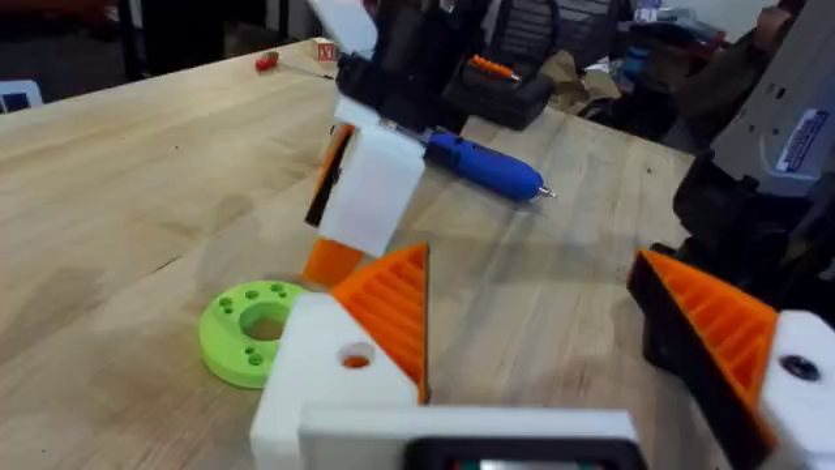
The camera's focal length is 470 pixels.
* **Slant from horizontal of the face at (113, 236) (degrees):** 0
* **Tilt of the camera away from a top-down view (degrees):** 55
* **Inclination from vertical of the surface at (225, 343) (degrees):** 85
